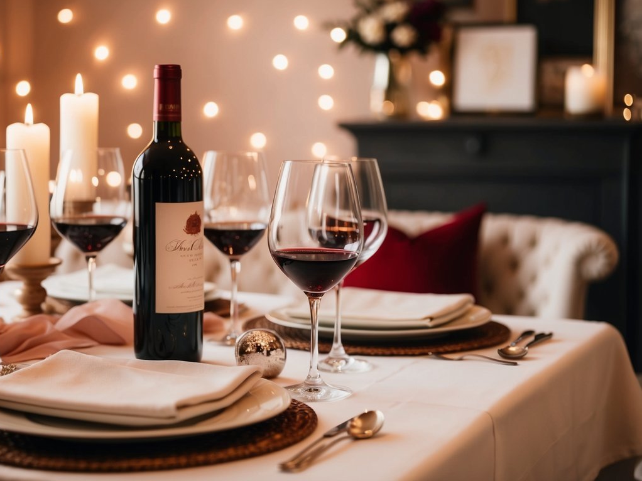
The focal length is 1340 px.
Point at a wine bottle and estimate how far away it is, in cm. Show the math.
Location: (168, 235)
Endpoints: (166, 64), (168, 358)
Span in pixels = √((168 - 166)² + (358 - 64)²) = 294 px
Real span ≈ 30.1 cm
Depth = focal length × real span / span in pixels = 1340 × 30.1 / 294 = 137.2 cm
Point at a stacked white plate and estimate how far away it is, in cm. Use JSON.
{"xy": [124, 413], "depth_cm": 111.8}
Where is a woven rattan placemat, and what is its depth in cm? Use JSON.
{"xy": [124, 451], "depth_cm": 111.4}
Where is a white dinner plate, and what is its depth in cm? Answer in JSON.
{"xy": [73, 429], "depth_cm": 112.7}
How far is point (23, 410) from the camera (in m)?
1.154
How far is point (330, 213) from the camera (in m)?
1.311
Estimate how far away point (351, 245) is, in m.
1.319
